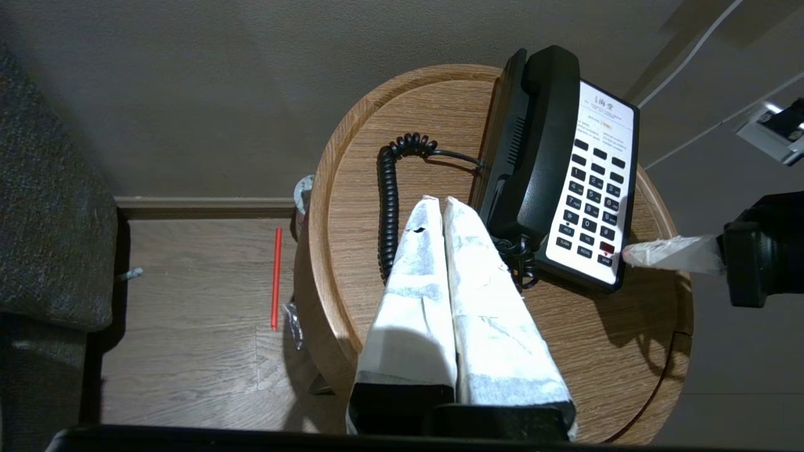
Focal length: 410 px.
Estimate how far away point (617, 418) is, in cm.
34.9
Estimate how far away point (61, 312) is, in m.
0.507
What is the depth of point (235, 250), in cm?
88.6
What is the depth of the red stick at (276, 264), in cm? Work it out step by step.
Actual span ≈ 23.7 cm
Endpoints: (273, 330), (279, 227)
Apparent span = √((279 − 273)² + (330 − 227)²) = 103 px
Depth = focal length × actual span / apparent span = 410 × 23.7 / 103 = 94.3 cm
